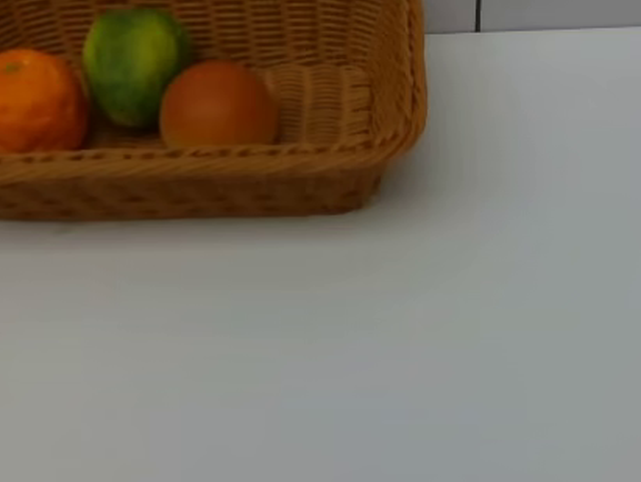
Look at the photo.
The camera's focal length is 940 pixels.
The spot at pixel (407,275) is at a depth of 51 centimeters.
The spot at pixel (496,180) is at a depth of 56 centimeters.
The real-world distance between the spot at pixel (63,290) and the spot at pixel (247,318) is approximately 11 centimeters.
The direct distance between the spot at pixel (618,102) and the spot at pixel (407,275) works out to 20 centimeters.
